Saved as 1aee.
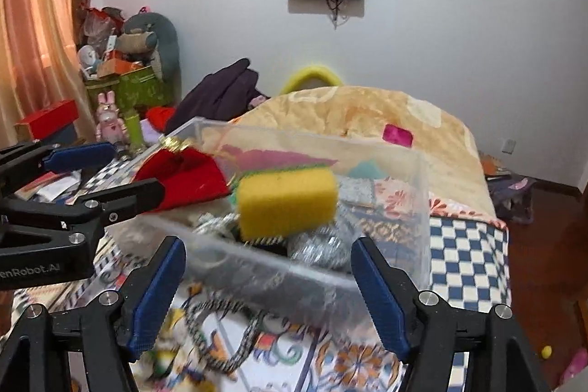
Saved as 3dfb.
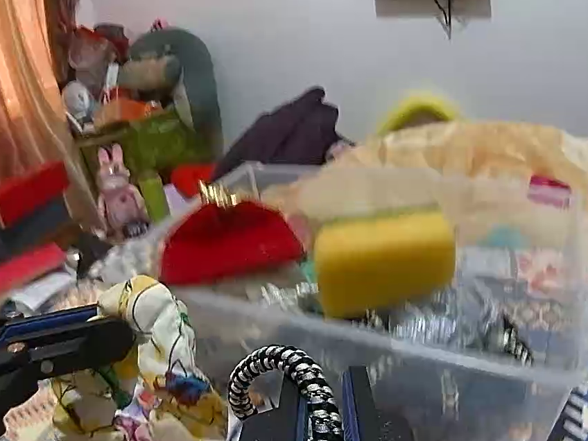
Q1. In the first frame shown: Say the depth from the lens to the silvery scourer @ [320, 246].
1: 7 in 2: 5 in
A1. 1: 7 in

